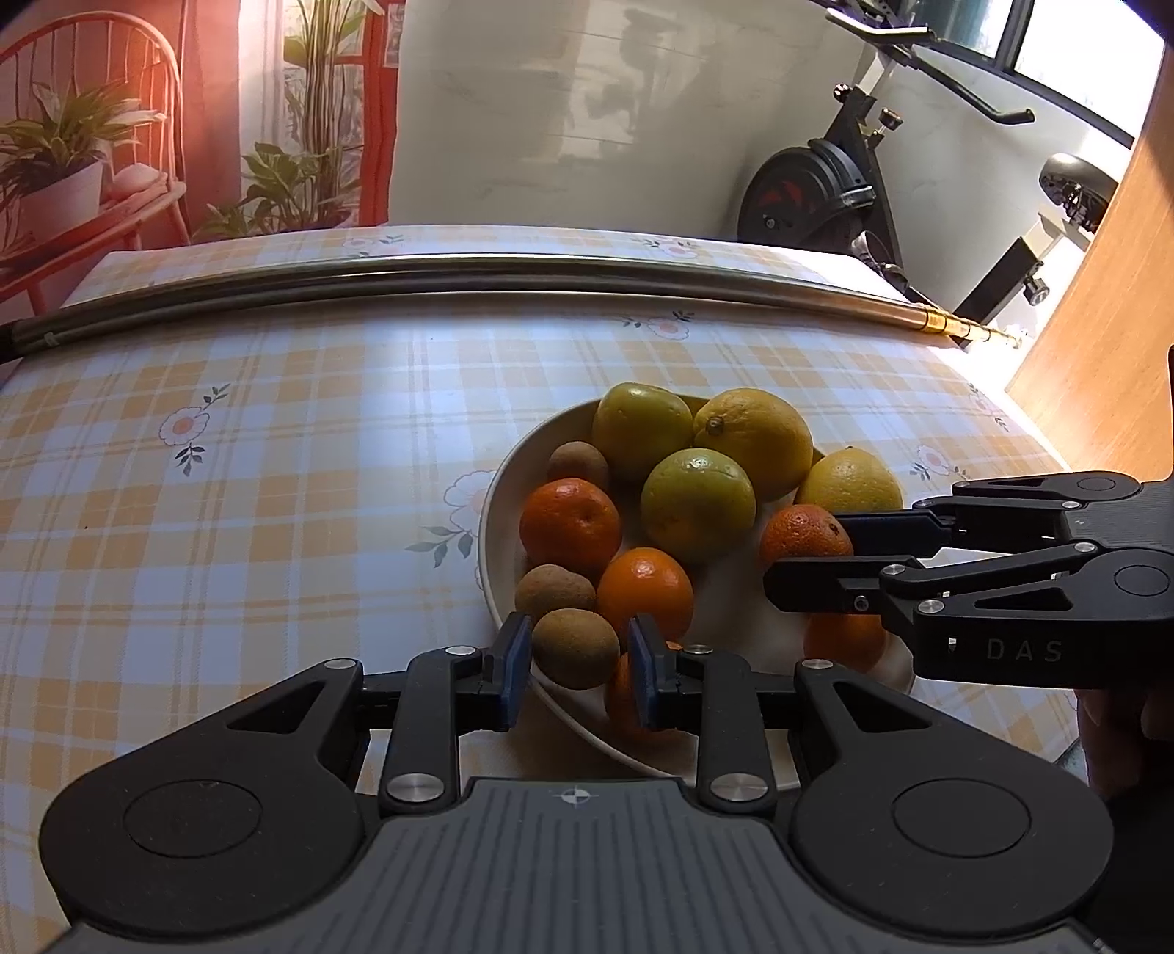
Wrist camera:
Suppose a cable pulls the metal rod at x=332, y=279 and the mandarin at x=569, y=525 toward the lens at the same speed. Does the metal rod at x=332, y=279 arrive first?
A. no
B. yes
A.
Is the horizontal gap from the metal rod at x=332, y=279 to the left edge bigger than half the image width?
A. no
B. yes
A.
If this photo were flipped left to right, which half would the metal rod at x=332, y=279 appear in, left or right?
A. left
B. right
B.
With scissors working down from the picture's top, which of the mandarin at x=569, y=525 or the metal rod at x=332, y=279 do they reach first?
A. the metal rod
B. the mandarin
A.
